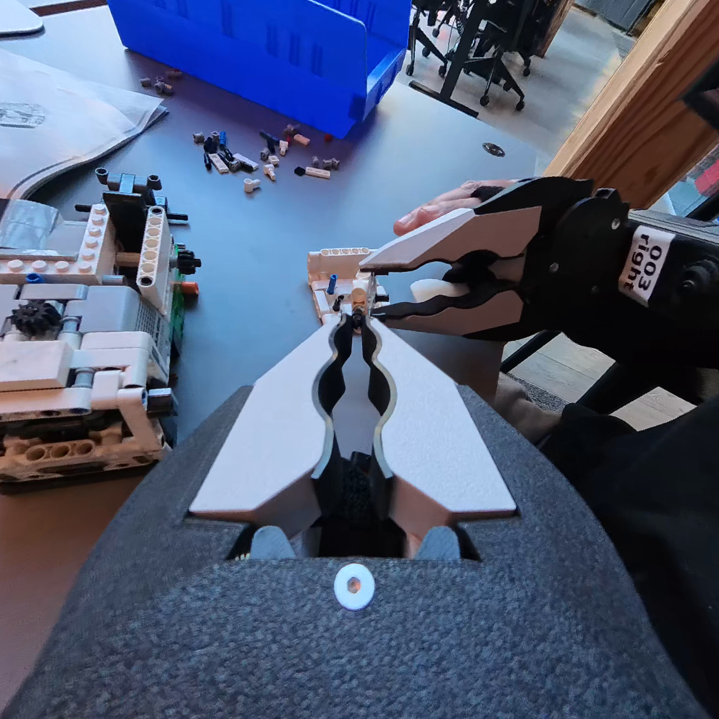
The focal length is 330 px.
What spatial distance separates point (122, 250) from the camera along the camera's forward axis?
0.179 meters

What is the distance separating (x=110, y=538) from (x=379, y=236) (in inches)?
11.51

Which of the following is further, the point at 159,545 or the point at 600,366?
the point at 600,366

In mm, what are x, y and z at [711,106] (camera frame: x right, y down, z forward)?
(436, -314, 405)

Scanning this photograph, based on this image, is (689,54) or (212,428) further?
(689,54)

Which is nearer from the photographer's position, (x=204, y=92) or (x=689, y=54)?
(x=204, y=92)

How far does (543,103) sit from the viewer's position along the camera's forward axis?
2961mm

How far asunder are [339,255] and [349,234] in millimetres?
62

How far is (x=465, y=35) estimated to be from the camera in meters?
2.088

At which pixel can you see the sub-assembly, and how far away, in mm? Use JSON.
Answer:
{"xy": [337, 262], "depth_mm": 249}

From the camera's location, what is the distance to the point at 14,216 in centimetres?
15.1

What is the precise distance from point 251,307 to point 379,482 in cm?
18.6

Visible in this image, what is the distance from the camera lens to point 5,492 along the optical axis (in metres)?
0.146

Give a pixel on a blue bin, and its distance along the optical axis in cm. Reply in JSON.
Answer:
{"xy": [264, 41], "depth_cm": 31.9}

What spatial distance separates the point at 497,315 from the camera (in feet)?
0.669

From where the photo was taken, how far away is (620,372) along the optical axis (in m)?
0.437

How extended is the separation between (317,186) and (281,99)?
129 millimetres

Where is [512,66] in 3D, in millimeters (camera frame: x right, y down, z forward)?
(1539, -2936, 3277)

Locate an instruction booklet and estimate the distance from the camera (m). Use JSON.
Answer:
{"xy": [31, 122], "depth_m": 0.262}

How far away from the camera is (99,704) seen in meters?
0.039

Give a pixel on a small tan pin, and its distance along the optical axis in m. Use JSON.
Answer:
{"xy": [358, 299], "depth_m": 0.158}
